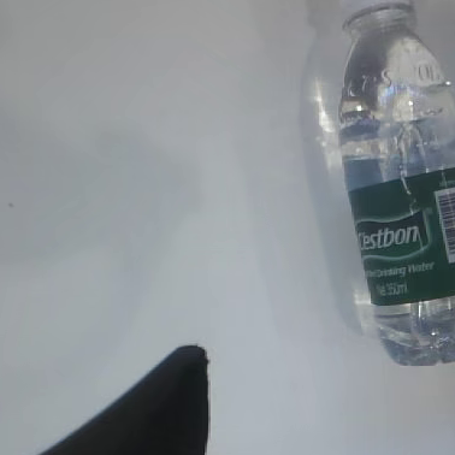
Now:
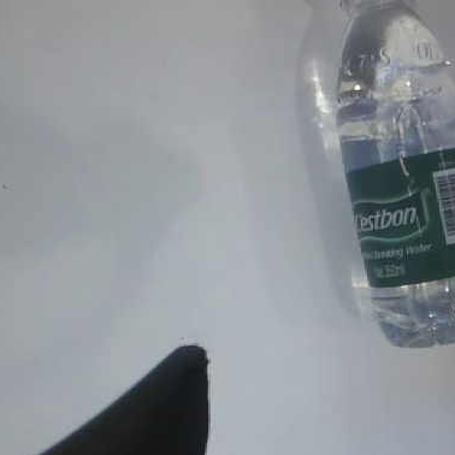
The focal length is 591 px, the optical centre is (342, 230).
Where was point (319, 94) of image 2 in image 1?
[322, 114]
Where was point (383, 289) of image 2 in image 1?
[385, 307]
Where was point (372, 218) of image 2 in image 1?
[375, 236]
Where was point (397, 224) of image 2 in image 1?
[400, 243]
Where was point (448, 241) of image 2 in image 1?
[450, 259]
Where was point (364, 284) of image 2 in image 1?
[366, 302]
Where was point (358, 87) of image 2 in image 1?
[360, 107]
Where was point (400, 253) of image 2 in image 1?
[402, 271]
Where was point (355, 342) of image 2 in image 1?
[358, 359]
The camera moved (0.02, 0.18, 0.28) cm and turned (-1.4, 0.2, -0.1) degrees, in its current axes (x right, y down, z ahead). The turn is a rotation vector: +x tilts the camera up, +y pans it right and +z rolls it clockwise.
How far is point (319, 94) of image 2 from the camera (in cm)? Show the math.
Same point in image 1: (322, 114)
Lens distortion: small
Without the rotation = (322, 114) rotated by (1.4, -0.2, 0.1) degrees = (320, 99)
Disparity in y = 99 - 94 = 5 px, too small to triangulate
Depth by eye ~ 30.8 cm
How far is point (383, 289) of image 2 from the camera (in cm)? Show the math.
Same point in image 1: (385, 307)
Lens distortion: small
Without the rotation = (385, 307) rotated by (1.4, -0.2, 0.1) degrees = (383, 292)
Disparity in y = 292 - 289 = 3 px, too small to triangulate
Depth by eye ~ 27.0 cm
